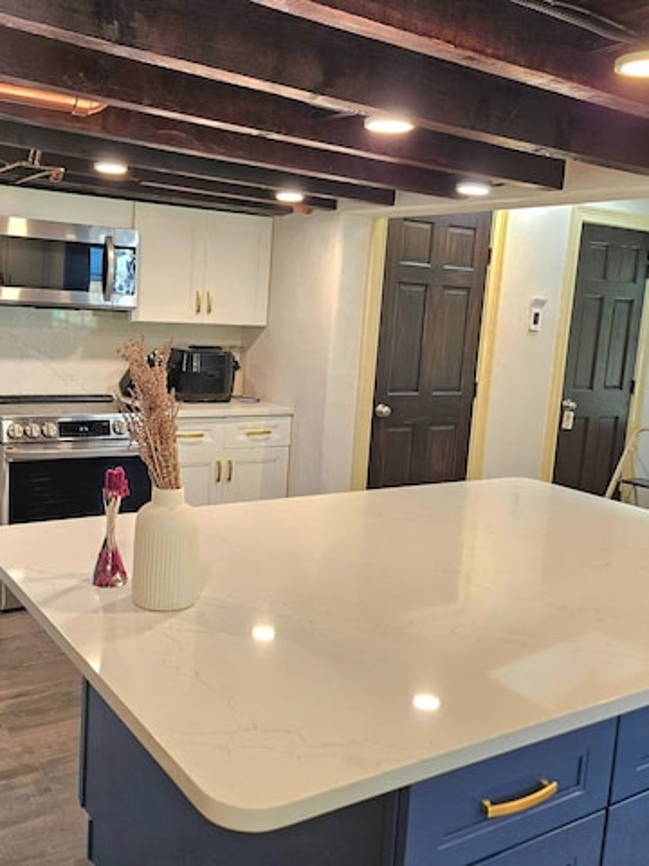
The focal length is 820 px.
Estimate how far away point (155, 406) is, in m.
1.535
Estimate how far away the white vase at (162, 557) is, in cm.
159.6
